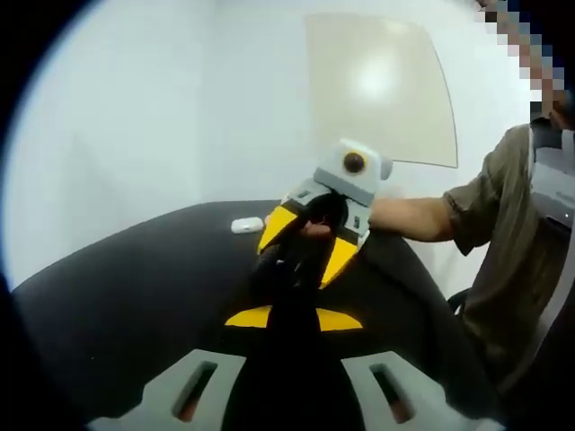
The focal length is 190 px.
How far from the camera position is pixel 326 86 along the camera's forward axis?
56.4 centimetres

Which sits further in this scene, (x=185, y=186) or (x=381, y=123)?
(x=185, y=186)

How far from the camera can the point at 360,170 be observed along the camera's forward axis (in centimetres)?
20.4

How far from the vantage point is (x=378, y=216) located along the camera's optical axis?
30.0 cm

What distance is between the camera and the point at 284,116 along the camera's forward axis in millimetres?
627

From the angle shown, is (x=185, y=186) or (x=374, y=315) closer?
(x=374, y=315)

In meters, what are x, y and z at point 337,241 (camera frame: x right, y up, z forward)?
(0.037, -0.017, 0.161)

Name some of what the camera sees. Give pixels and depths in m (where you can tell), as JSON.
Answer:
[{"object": "beige panel", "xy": [382, 85], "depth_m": 0.515}, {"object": "black table", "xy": [135, 287]}]

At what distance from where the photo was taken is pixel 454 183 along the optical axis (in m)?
0.557

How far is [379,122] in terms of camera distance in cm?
56.6

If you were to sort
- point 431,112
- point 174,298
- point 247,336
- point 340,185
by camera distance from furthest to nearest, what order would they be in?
point 431,112 → point 340,185 → point 174,298 → point 247,336

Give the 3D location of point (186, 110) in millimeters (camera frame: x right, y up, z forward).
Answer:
(-448, 457, 600)

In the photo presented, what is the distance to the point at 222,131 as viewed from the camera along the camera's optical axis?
0.685 meters

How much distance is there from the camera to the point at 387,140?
1.901ft

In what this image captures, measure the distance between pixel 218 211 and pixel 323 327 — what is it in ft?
1.769

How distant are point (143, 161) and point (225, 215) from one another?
0.365 meters

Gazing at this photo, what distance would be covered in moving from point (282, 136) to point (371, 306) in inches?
25.52

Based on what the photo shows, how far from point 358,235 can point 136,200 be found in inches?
25.20
